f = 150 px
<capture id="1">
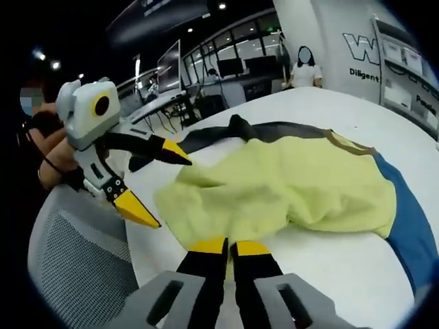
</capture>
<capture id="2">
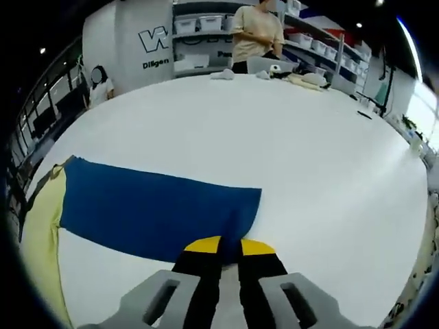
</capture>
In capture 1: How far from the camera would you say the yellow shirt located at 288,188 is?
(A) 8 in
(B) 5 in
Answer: (A)
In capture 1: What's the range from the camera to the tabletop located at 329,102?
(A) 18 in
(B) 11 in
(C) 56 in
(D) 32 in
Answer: (A)
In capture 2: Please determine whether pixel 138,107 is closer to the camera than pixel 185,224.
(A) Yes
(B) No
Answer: (B)
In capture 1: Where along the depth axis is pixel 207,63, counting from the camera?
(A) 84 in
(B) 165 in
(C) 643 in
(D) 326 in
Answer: (B)
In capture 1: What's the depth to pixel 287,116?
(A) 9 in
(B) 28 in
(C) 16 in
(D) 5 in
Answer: (C)
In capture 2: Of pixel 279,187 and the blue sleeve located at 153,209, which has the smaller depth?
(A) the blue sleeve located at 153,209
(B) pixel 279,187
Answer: (A)
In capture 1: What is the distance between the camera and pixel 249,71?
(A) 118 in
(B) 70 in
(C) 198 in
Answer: (A)
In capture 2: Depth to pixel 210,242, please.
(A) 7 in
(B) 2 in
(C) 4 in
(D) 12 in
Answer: (C)
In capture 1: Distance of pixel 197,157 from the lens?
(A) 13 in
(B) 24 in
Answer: (A)
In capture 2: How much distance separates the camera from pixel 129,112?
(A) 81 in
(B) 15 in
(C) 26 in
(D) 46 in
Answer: (B)
